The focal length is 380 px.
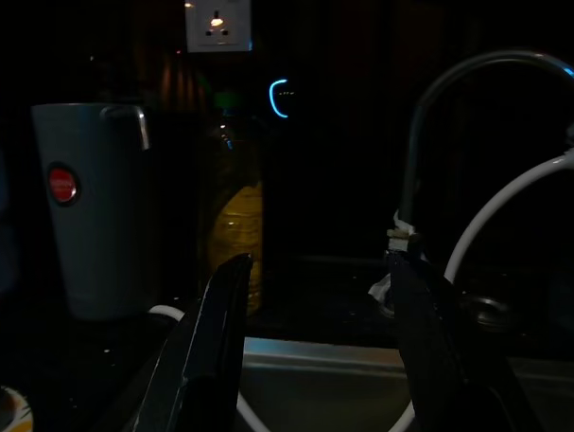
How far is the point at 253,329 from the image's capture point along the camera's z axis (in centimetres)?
44.0

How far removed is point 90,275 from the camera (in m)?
0.411

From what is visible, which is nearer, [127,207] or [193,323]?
[193,323]

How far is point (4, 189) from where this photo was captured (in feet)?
1.537

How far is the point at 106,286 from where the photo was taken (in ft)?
1.364

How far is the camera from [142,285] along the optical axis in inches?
17.17

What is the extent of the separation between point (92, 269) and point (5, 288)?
0.152m

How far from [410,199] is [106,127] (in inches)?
12.81

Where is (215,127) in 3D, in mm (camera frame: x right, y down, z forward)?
(-79, -97, 413)

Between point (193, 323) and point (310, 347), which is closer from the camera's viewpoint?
point (193, 323)

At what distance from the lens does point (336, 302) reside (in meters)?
0.481

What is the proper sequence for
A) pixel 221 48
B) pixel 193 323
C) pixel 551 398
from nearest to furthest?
pixel 193 323 → pixel 551 398 → pixel 221 48

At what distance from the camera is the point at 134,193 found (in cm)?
40.8

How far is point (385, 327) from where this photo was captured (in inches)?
17.19

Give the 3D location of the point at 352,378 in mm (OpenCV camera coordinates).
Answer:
(69, 172, 408)

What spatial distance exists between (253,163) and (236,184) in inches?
1.20

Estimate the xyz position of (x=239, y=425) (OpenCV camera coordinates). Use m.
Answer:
(-0.049, 0.218, 0.401)

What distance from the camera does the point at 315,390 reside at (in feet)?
1.351

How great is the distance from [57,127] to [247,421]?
35.0cm

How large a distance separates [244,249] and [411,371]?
370 millimetres

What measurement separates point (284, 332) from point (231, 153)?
0.684 feet

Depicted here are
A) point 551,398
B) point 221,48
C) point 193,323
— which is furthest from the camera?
point 221,48

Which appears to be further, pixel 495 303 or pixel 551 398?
pixel 495 303
